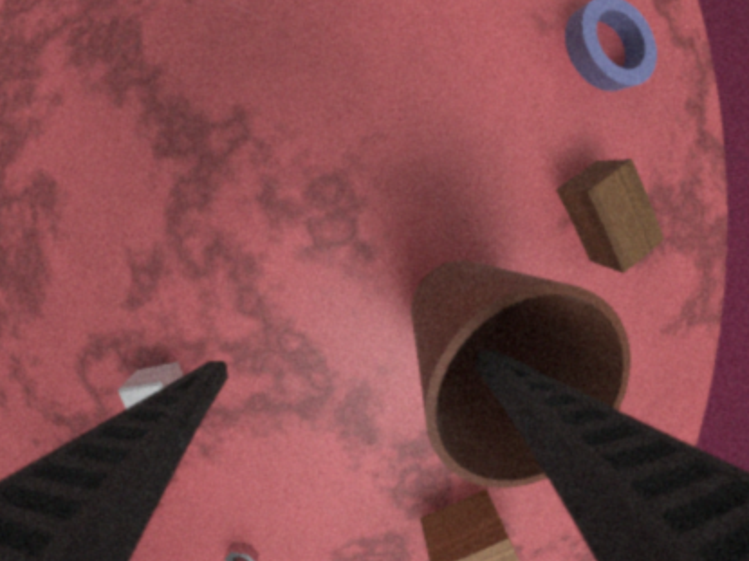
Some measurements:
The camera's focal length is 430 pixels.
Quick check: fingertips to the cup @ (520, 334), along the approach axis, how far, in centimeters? 5.6 cm
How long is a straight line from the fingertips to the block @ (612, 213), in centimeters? 13.6 cm
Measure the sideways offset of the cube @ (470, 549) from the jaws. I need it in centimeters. right 6.6 cm
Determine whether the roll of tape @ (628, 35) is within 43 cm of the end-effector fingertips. yes
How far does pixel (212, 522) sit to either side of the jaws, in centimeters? left 8.7 cm
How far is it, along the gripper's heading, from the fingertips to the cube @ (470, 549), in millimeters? 45 mm
